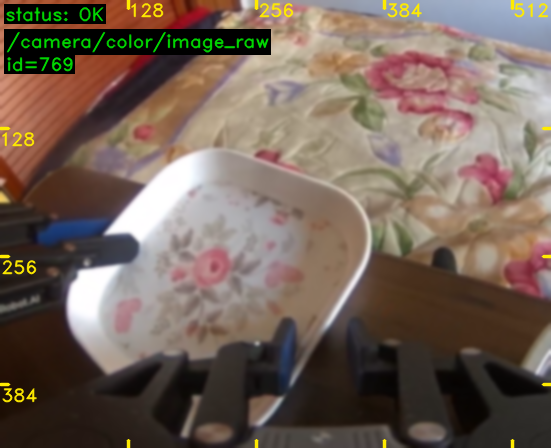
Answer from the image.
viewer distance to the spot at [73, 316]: 16.0 centimeters
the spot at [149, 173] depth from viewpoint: 61.5 centimeters
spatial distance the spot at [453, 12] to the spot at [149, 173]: 146.6 centimeters
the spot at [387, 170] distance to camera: 54.6 centimeters
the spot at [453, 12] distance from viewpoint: 126.7 centimeters
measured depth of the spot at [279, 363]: 8.9 centimeters
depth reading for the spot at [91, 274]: 16.8 centimeters
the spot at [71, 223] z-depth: 19.0 centimeters
